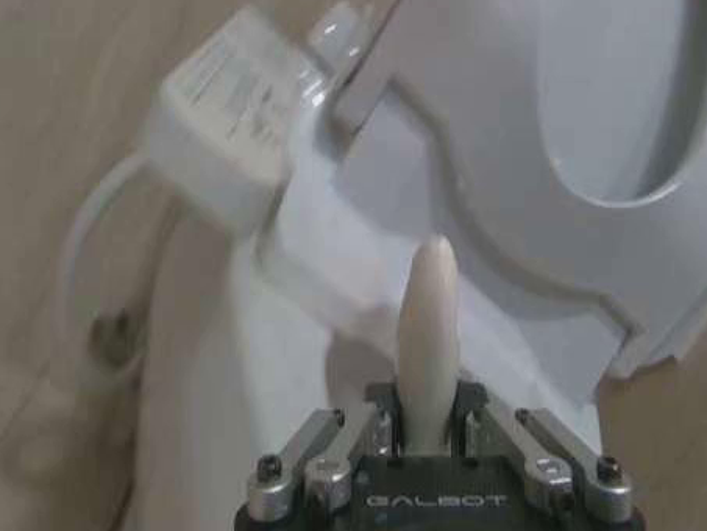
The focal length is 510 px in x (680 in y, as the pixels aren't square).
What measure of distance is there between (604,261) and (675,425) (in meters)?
0.364

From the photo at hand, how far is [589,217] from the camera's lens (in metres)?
0.442

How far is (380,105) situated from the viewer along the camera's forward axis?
42.1 centimetres

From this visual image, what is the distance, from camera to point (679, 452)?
2.194 ft

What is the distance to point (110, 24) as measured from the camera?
0.685 meters

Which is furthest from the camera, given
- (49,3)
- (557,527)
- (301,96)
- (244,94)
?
(49,3)

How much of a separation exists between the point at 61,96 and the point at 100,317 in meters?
0.240

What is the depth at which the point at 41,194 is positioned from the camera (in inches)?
28.28

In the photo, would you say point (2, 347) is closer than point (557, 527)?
No

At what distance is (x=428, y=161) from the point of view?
0.442 meters

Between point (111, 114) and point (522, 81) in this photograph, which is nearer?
point (522, 81)

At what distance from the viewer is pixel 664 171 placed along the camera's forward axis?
48.7cm

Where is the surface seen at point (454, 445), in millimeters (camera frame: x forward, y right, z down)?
(176, 35, 47)

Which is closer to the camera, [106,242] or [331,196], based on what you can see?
[331,196]

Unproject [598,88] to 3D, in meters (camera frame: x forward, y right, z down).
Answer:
(0.489, 0.249, -0.135)

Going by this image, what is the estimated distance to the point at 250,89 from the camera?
13.11 inches

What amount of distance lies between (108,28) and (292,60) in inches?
13.78

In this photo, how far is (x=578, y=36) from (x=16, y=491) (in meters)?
0.807

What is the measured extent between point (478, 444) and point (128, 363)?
2.359ft

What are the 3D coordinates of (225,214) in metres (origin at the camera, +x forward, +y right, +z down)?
(0.253, -0.061, -0.019)

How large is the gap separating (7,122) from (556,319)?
700 mm

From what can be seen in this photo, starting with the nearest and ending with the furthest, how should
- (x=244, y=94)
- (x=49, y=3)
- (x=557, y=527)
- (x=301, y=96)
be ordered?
(x=557, y=527) → (x=244, y=94) → (x=301, y=96) → (x=49, y=3)

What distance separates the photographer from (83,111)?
703mm
